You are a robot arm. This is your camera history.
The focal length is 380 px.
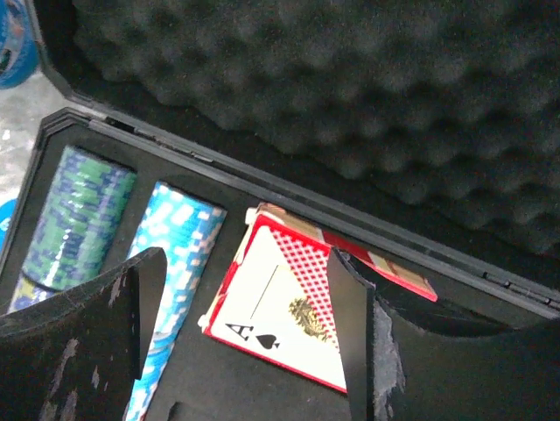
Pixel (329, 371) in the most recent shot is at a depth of 18.6 centimetres.
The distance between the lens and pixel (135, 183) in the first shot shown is 19.4 centimetres.
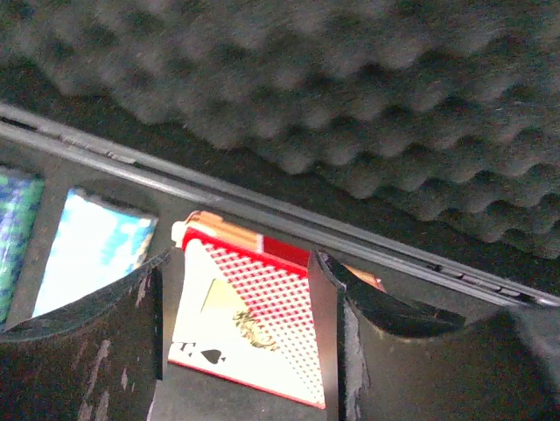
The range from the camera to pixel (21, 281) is 16.3 centimetres.
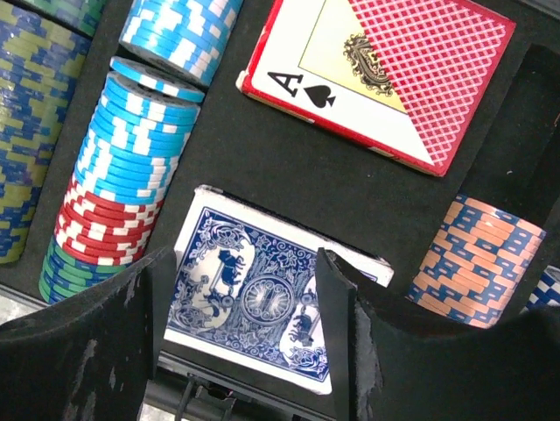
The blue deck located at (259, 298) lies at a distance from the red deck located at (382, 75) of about 10.4 centimetres.
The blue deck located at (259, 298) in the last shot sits 16.3 centimetres from the camera.
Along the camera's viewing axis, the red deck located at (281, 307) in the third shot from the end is 17.6 centimetres out.
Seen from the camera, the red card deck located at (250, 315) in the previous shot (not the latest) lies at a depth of 15.7 centimetres.
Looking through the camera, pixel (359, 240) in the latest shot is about 16.8 centimetres away.
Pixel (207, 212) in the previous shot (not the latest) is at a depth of 16.7 centimetres.
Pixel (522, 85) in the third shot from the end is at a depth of 14.5 centimetres.
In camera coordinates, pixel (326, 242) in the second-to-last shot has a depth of 17.4 centimetres.
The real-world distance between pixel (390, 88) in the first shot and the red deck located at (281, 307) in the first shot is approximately 10.7 centimetres.
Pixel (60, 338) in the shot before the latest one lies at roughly 5.9 centimetres from the camera.
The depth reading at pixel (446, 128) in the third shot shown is 15.4 centimetres.
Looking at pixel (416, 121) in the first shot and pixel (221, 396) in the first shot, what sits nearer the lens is pixel (416, 121) in the first shot.
